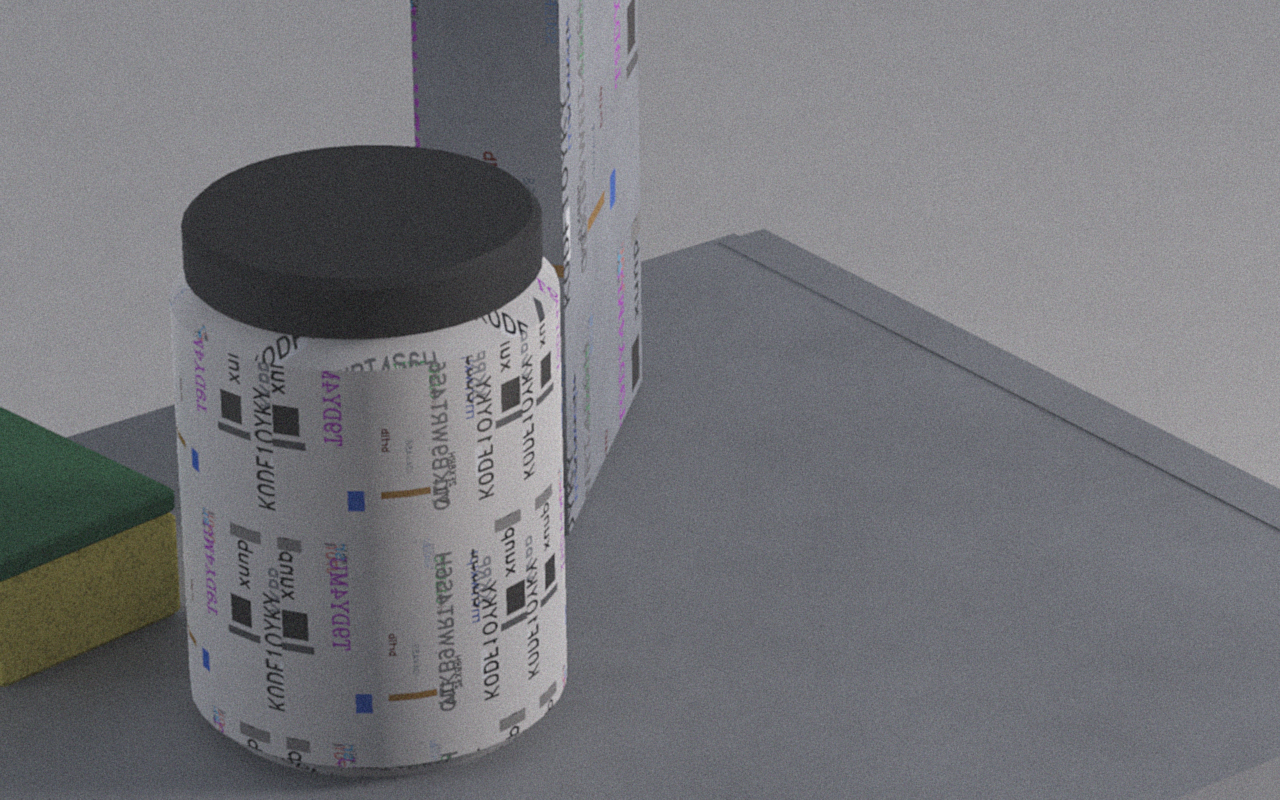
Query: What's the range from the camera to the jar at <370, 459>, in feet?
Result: It's 3.7 ft away.
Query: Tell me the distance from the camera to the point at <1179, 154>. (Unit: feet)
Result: The point at <1179, 154> sits about 7.5 ft away.
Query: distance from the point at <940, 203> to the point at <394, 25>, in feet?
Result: Approximately 1.1 ft.
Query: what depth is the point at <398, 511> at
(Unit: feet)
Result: Its depth is about 3.7 ft.
